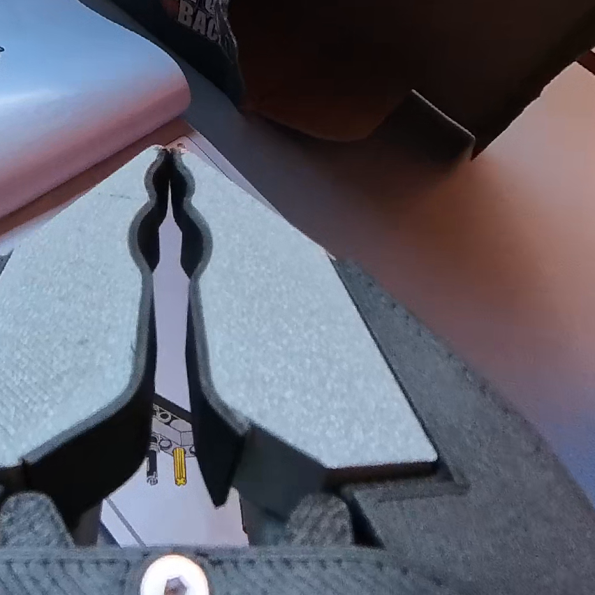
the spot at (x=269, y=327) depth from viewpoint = 85 millimetres
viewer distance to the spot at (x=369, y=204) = 263 millimetres
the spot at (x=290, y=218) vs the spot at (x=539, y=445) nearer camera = The spot at (x=539, y=445)
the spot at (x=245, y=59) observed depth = 258 millimetres
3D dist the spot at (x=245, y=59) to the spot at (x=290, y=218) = 84 millimetres
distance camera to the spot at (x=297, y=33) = 276 millimetres
